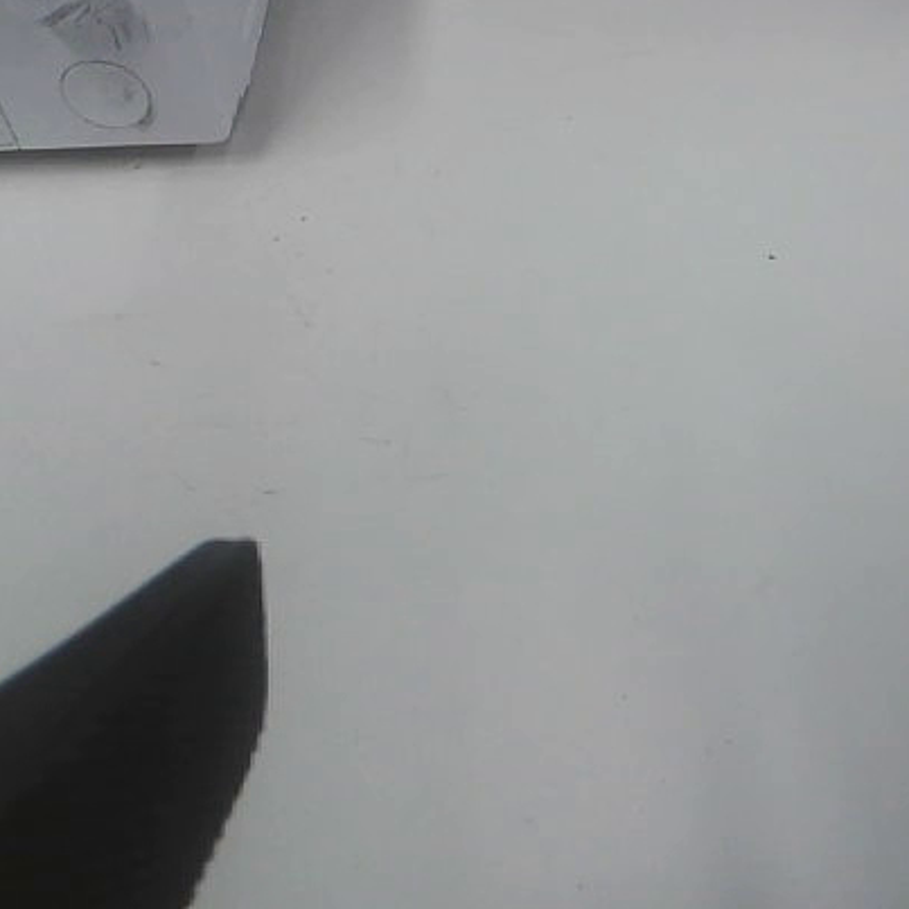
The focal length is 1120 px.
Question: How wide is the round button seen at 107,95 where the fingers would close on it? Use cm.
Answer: approx. 3.6 centimeters

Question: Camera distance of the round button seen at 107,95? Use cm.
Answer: approx. 48.6 centimeters

